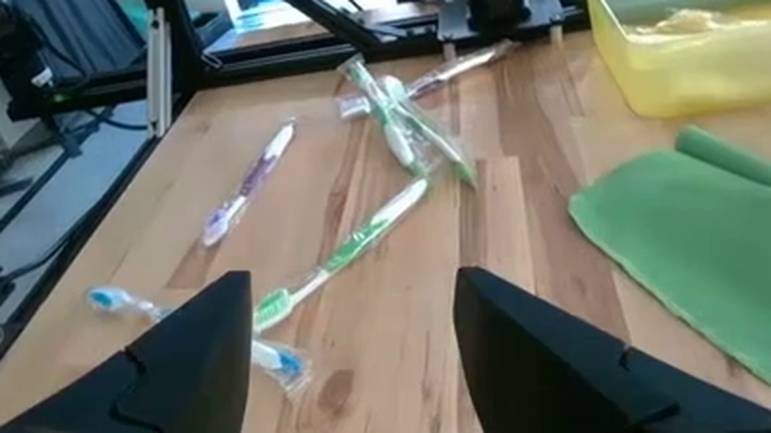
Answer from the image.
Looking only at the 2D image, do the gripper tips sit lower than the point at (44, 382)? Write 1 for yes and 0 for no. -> 0
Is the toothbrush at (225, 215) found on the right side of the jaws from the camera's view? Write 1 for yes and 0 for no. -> 0
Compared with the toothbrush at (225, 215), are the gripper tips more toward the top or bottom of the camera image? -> bottom
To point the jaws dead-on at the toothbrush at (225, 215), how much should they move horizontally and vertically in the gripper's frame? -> left 0.075 m, down 0.147 m
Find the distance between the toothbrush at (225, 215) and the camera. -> about 0.506 m
